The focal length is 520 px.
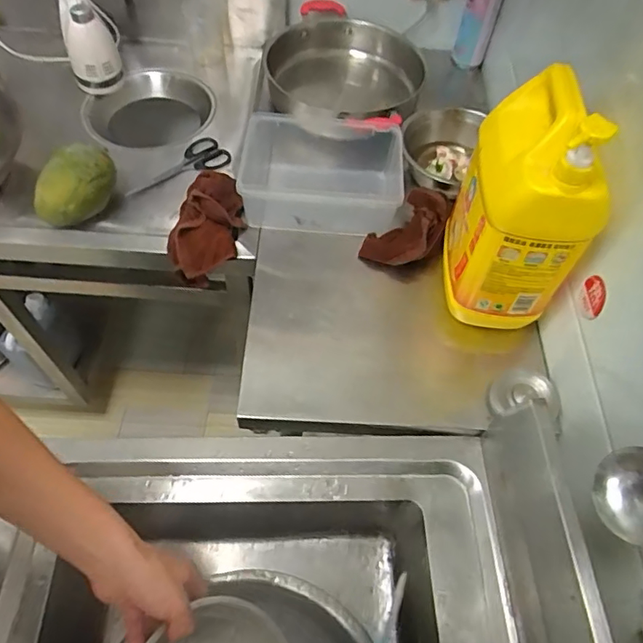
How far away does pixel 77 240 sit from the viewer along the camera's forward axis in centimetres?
76.7

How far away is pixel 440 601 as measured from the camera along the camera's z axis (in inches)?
21.71

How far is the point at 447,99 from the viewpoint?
3.546 ft

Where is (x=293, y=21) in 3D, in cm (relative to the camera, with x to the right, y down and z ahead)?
(-5.3, -57.0, 98.7)

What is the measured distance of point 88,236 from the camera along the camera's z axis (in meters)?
0.769

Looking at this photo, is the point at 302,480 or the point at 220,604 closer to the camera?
the point at 220,604

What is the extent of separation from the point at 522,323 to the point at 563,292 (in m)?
0.070

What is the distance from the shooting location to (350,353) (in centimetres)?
66.7

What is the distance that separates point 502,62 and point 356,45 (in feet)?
0.912

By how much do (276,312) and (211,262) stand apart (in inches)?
4.91

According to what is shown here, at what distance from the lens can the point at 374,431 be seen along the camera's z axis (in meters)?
0.647

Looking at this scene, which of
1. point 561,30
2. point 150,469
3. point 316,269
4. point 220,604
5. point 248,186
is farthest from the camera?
point 561,30

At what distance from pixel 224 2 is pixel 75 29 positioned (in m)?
0.285

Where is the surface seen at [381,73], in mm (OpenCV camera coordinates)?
(115, -476, 997)

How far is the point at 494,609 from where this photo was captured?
0.551 m

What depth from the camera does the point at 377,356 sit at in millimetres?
664

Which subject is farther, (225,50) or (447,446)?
(225,50)

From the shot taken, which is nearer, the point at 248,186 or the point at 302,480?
the point at 302,480

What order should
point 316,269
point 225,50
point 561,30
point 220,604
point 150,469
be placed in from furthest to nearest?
1. point 225,50
2. point 561,30
3. point 316,269
4. point 150,469
5. point 220,604

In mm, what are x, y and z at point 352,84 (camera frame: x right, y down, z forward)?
(62, -480, 1050)

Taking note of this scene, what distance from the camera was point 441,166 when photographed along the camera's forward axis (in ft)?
2.737

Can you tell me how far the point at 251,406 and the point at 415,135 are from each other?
21.72 inches

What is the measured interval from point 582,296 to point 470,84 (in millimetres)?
617
